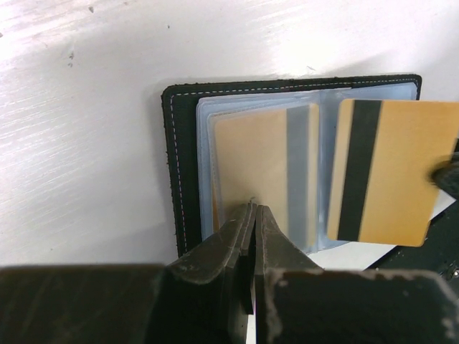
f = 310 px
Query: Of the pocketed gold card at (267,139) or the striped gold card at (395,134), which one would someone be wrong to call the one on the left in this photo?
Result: the striped gold card
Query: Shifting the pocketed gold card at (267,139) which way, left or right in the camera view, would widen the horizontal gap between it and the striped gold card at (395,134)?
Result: left
